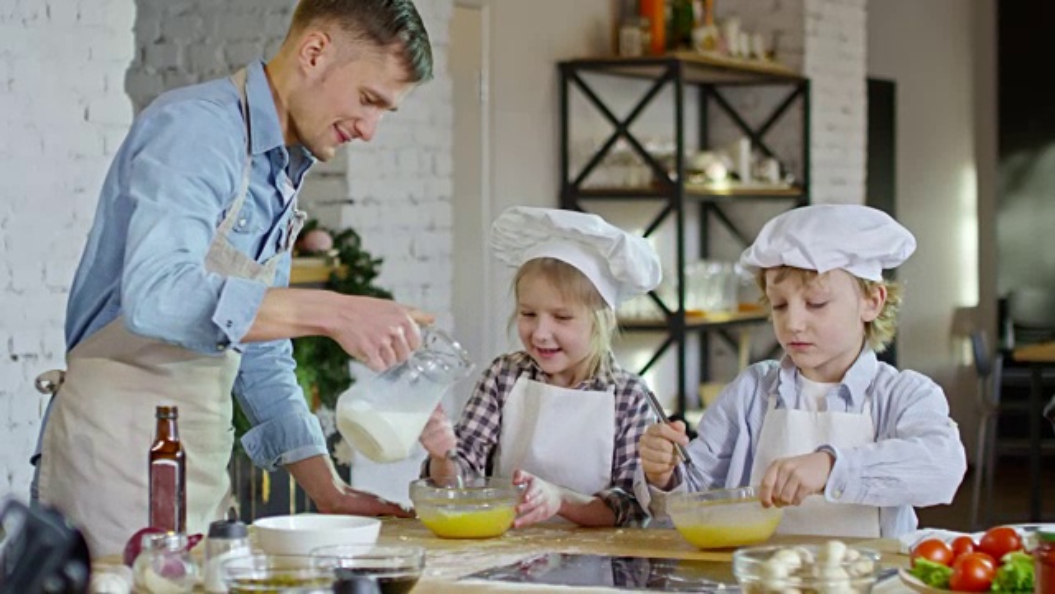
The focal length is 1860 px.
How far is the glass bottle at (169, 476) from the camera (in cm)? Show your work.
Edges: (167, 405), (166, 531)
Physical size ≈ 17.1 cm
Size in the image = √((167 − 166)² + (531 − 405)²) = 126 px
Distance = focal length × physical size / size in the image = 1860 × 17.1 / 126 = 252.4 cm
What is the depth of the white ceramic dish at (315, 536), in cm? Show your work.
Edges: (249, 534), (379, 534)
Physical size ≈ 17.6 cm
Size in the image = 379 − 249 = 130 px
Distance = focal length × physical size / size in the image = 1860 × 17.6 / 130 = 251.8 cm
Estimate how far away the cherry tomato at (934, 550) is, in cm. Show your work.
Edges: (911, 552), (953, 555)
Physical size ≈ 5.3 cm
Size in the image = √((953 − 911)² + (555 − 552)²) = 42 px
Distance = focal length × physical size / size in the image = 1860 × 5.3 / 42 = 234.7 cm
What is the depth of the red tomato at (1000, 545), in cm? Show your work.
Edges: (978, 546), (1023, 546)
Physical size ≈ 5.7 cm
Size in the image = 1023 − 978 = 45 px
Distance = focal length × physical size / size in the image = 1860 × 5.7 / 45 = 235.6 cm
